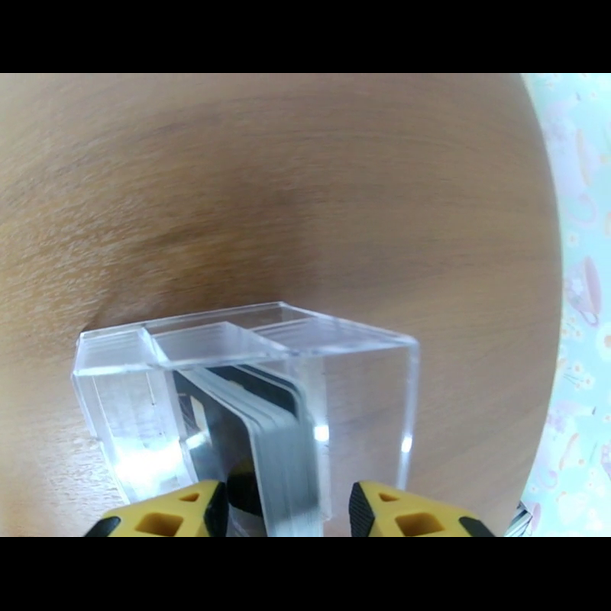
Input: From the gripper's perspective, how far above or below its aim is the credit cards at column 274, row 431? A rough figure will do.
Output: 3 centimetres up.
